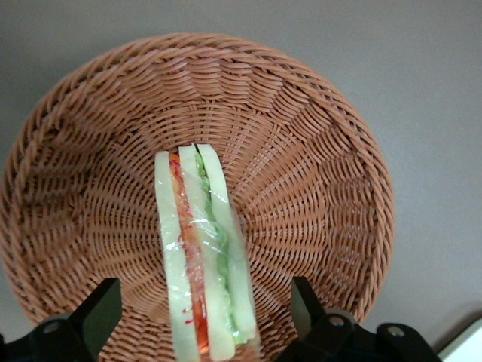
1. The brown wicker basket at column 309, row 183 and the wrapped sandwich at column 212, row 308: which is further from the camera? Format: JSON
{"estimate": "brown wicker basket"}
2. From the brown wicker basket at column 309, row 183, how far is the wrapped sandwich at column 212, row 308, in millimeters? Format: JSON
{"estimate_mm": 133}
